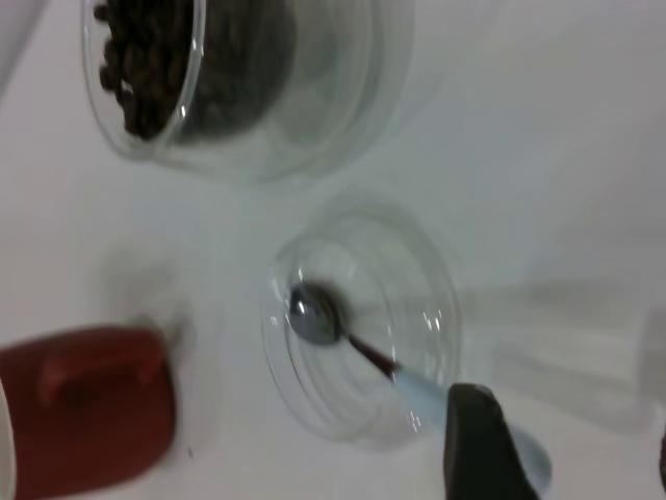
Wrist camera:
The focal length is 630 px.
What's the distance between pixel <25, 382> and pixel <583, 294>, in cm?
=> Roughly 27.0 cm.
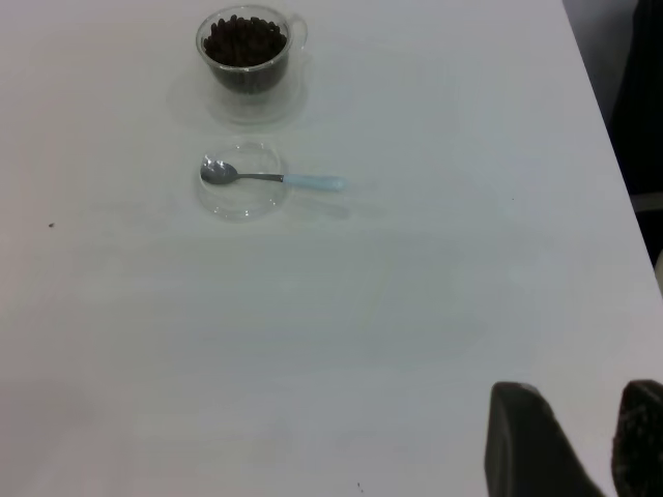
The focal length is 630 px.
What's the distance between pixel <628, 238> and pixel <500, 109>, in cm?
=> Roughly 17.4 cm.
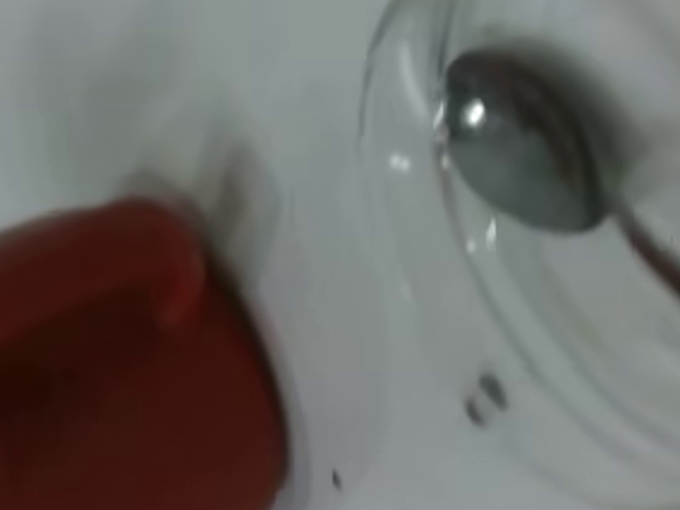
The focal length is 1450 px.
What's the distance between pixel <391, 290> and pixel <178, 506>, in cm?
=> Roughly 7.6 cm.
